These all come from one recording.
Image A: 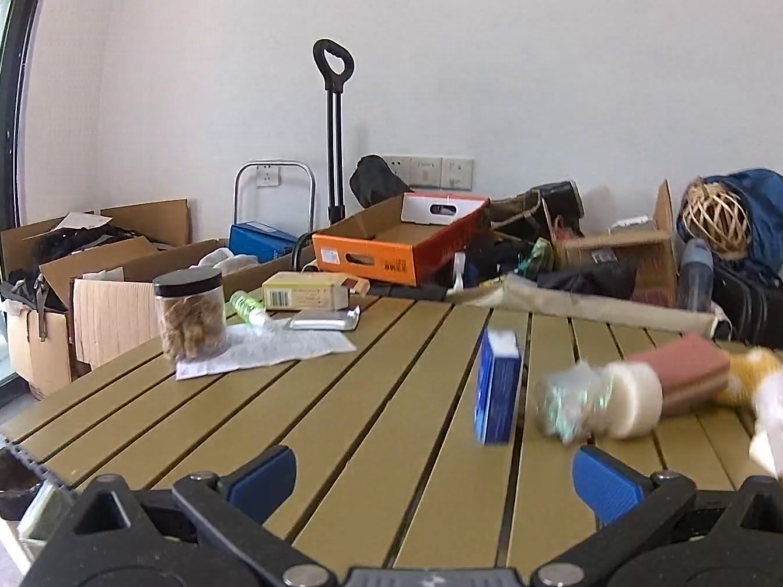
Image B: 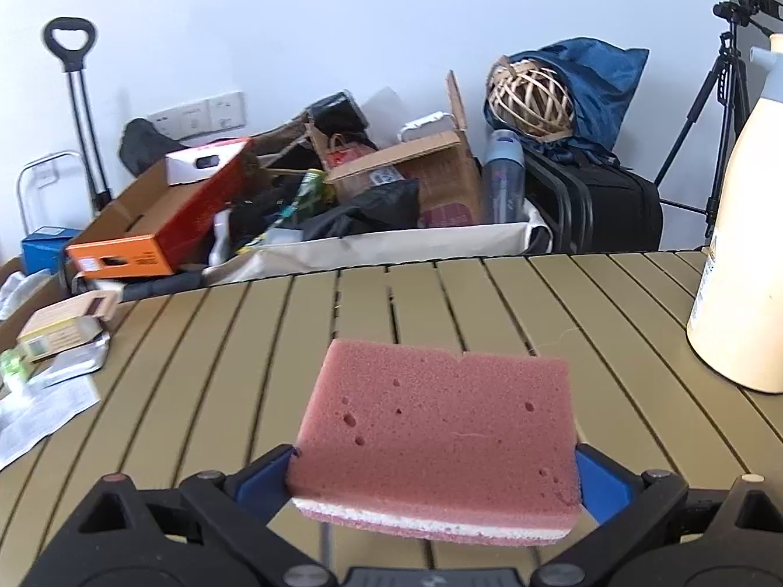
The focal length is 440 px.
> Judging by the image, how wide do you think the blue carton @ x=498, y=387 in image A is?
3.2 cm
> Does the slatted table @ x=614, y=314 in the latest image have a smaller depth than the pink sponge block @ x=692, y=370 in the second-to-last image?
no
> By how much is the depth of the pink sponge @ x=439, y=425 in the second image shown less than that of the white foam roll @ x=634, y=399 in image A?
17.0 cm
